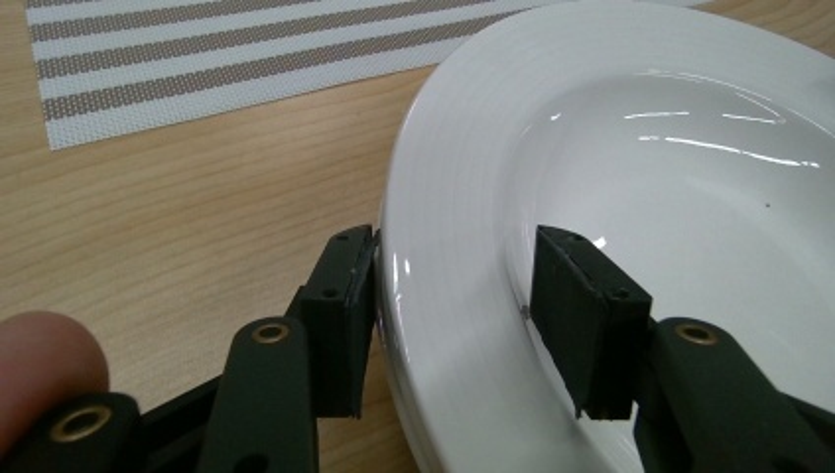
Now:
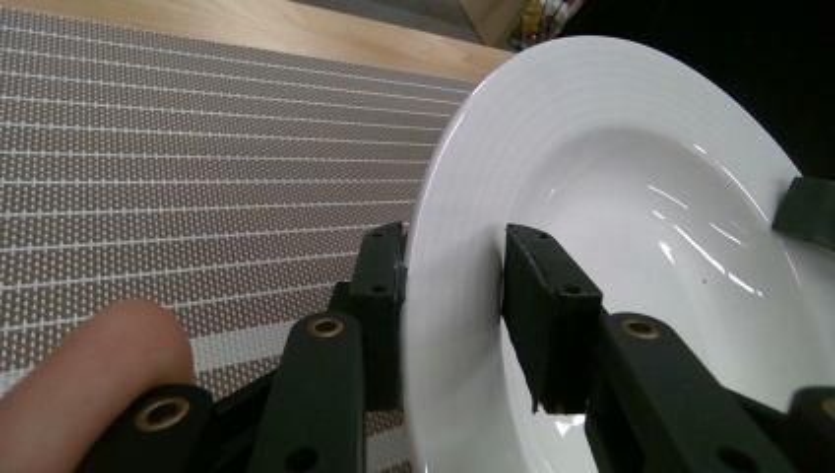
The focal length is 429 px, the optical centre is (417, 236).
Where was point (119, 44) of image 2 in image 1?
out of view
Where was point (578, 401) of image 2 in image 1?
on the gripper
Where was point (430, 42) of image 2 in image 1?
out of view
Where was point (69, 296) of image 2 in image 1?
out of view
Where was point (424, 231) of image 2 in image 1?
moved
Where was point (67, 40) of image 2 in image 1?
out of view
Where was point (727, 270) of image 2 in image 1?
out of view
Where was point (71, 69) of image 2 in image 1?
out of view
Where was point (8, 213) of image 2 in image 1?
out of view
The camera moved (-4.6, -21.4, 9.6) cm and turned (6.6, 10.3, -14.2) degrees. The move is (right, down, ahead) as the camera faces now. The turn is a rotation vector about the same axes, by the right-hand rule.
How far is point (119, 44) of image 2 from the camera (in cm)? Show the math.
Same point in image 1: out of view, so can't triangulate
Depth ≈ 18.7 cm
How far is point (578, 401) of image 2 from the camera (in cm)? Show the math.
Same point in image 1: it moves with the camera, so can't triangulate
Depth ≈ 7.8 cm
